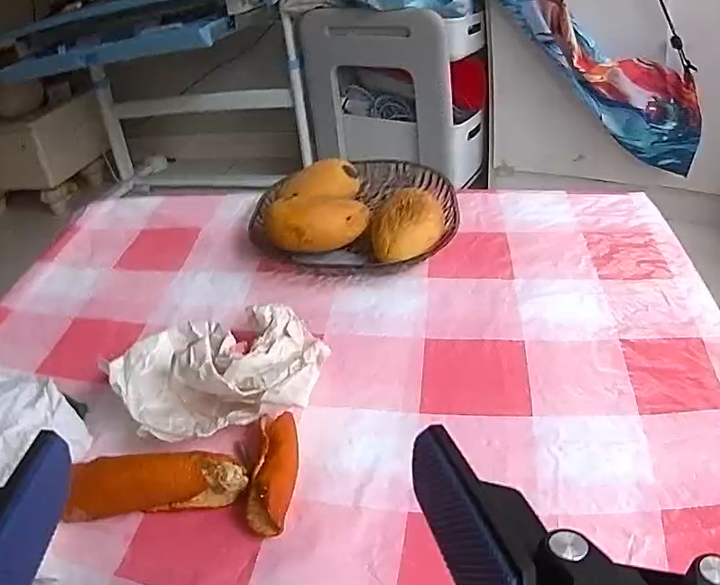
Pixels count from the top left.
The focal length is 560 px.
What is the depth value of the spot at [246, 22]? 39.8 inches
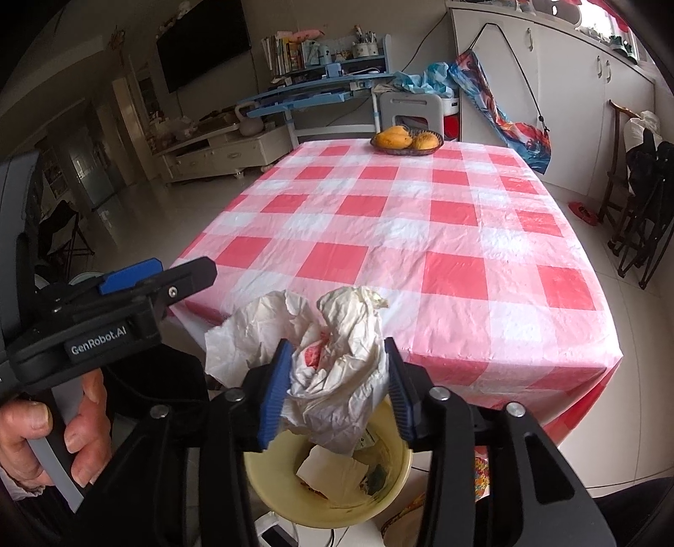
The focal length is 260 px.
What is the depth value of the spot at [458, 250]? 8.9 inches
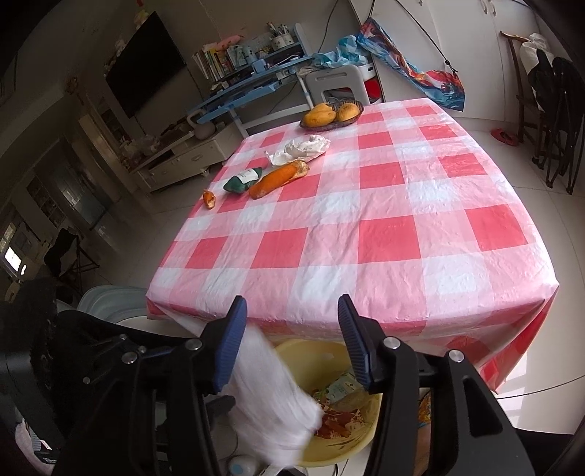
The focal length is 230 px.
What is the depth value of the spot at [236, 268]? 9.6 inches
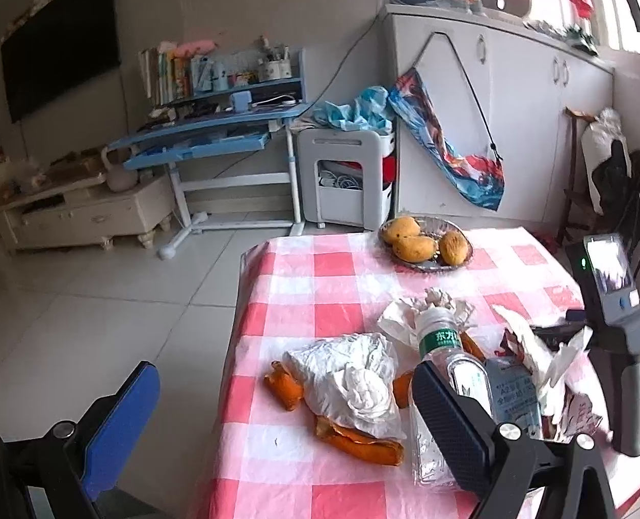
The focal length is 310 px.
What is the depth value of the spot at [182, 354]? 33.4 inches
